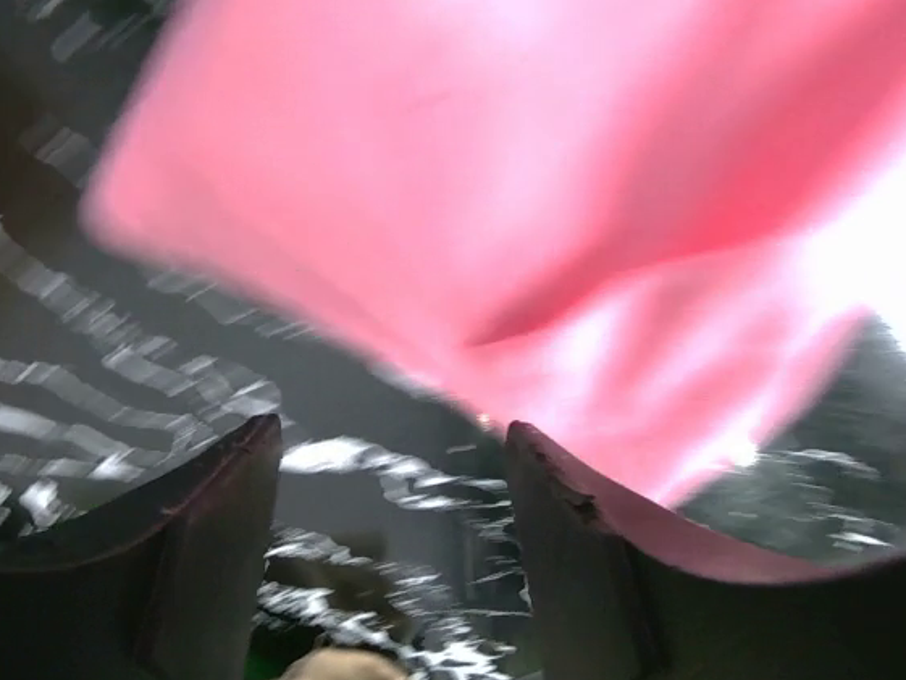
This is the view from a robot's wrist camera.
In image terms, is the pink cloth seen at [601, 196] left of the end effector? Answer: no
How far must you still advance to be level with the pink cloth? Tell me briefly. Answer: About 34 mm along the axis.
